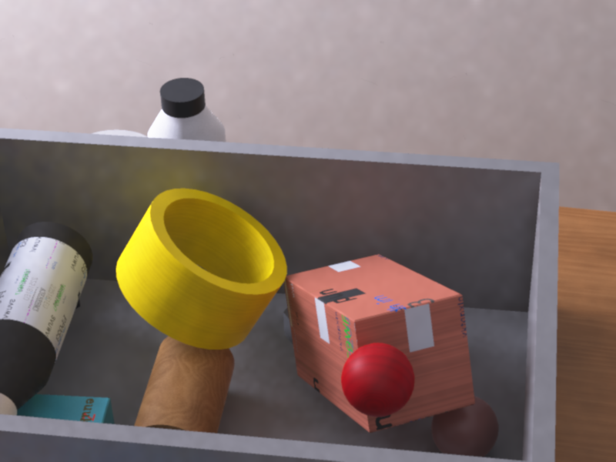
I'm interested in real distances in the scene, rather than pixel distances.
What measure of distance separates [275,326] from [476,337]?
133 mm

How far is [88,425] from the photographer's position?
2.383 ft

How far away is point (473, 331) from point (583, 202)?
0.48 meters

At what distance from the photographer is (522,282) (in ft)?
3.08

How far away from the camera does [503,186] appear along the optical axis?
892 mm

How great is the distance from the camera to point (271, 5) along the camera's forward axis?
4.312 feet

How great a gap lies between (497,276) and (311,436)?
16.9 cm

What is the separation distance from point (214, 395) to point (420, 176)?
0.19 m

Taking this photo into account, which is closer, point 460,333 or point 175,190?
point 460,333

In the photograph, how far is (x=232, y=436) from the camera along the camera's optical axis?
0.72 meters

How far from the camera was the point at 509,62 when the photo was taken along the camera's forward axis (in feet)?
4.27

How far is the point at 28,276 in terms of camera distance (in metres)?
0.87

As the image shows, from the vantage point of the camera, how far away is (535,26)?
127.4cm

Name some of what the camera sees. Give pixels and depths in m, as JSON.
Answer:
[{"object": "ball", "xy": [466, 430], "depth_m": 0.829}]

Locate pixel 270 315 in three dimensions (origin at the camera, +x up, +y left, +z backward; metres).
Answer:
(-0.057, 0.025, -0.960)

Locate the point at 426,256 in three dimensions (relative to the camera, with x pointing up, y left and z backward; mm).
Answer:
(-17, -78, -937)

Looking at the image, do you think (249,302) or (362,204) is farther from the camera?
(362,204)

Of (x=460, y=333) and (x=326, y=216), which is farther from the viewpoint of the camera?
(x=326, y=216)
